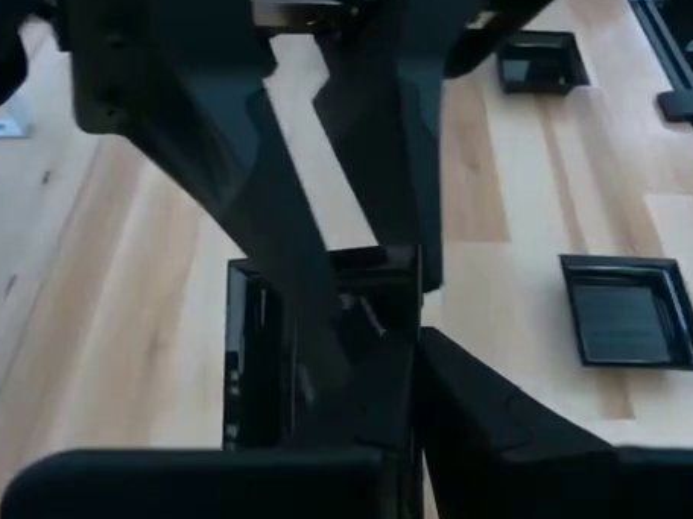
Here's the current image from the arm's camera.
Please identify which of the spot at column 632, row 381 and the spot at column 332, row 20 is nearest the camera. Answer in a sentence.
Of the spot at column 632, row 381 and the spot at column 332, row 20, the lower depth value goes to the spot at column 332, row 20.

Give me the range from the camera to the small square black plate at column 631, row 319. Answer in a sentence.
The depth of the small square black plate at column 631, row 319 is 0.244 m.

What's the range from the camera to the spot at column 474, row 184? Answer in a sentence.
Measured from the camera, the spot at column 474, row 184 is 0.301 m away.

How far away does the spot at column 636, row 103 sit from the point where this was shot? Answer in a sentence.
The camera sees the spot at column 636, row 103 at a depth of 0.340 m.

